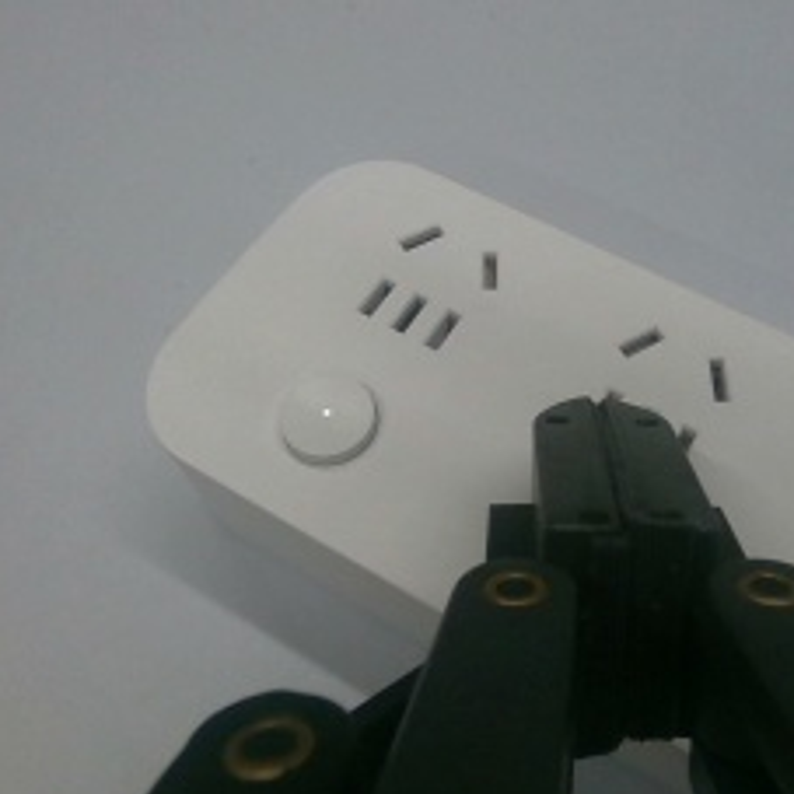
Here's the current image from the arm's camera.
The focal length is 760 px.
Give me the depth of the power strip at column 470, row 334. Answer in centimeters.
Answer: 12cm
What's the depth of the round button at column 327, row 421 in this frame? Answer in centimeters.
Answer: 11cm
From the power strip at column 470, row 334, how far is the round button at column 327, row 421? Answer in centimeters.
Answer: 3cm
